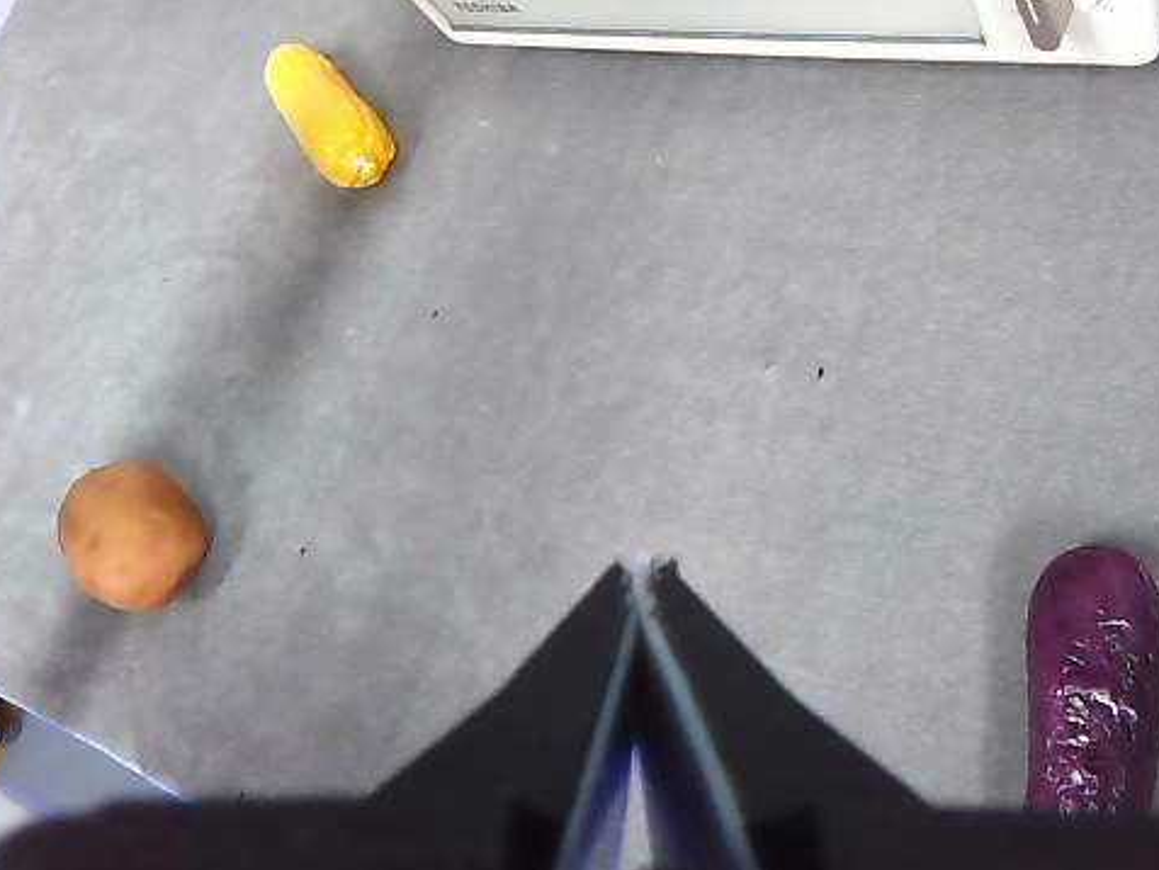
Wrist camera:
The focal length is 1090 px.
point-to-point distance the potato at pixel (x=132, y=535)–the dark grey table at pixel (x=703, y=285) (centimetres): 30.6
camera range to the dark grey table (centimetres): 50.6
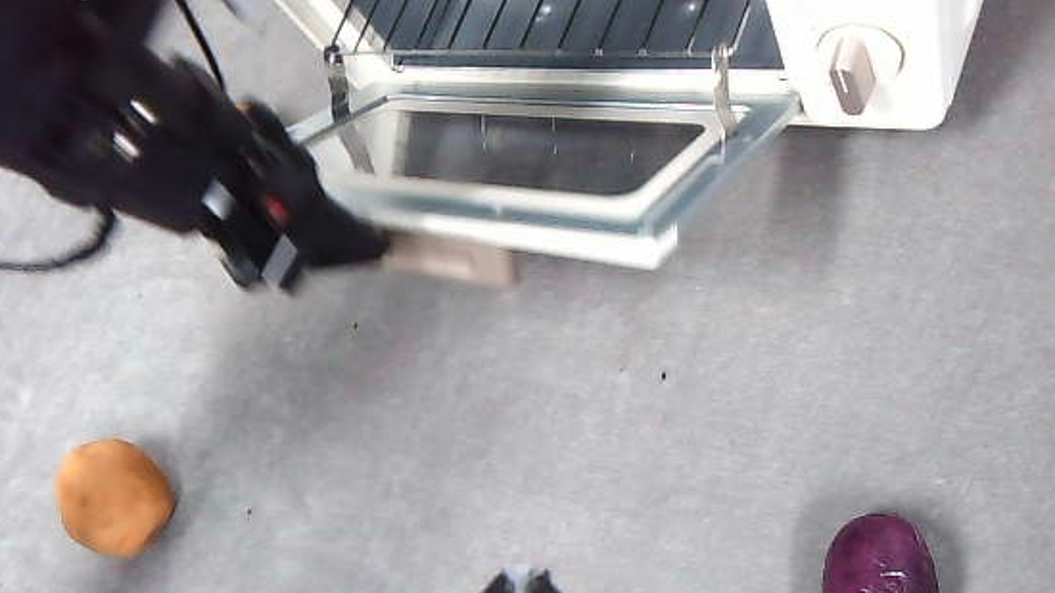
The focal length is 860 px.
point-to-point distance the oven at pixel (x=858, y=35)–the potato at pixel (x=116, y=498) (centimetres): 47.8
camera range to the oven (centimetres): 36.6
